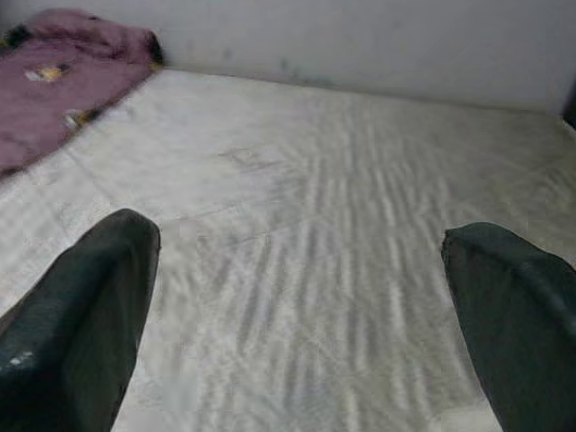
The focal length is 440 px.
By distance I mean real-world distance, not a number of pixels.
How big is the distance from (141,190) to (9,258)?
9.52 inches

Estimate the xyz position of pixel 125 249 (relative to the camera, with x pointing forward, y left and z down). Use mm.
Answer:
(78, 29, 6)

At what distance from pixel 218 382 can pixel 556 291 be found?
46.3 centimetres

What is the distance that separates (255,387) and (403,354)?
0.187 meters

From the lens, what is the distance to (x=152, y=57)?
1.315 m

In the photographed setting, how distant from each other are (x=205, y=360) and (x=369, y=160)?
60.0cm

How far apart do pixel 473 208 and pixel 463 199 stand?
29 millimetres

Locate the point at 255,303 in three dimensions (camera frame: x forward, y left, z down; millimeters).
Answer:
(588, 44, 116)

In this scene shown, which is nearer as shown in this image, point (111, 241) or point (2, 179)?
point (111, 241)

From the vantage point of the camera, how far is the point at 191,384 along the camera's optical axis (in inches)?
18.85

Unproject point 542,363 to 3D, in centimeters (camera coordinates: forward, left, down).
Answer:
(7.0, -3.9, 2.3)

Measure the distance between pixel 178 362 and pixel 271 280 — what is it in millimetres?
180

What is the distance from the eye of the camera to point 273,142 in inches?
38.99

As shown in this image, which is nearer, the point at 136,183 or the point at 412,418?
the point at 412,418

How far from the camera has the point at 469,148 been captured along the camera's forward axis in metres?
1.047

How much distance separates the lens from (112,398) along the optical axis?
0.076 meters

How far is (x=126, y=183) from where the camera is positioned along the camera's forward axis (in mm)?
801

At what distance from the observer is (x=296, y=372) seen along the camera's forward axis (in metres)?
0.506

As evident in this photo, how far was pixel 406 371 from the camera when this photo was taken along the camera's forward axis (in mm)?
523

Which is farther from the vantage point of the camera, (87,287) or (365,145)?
(365,145)

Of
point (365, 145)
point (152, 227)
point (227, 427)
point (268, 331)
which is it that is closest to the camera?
point (152, 227)

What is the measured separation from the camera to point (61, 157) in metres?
0.861

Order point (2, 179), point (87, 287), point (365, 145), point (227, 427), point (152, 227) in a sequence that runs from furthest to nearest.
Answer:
point (365, 145)
point (2, 179)
point (227, 427)
point (152, 227)
point (87, 287)
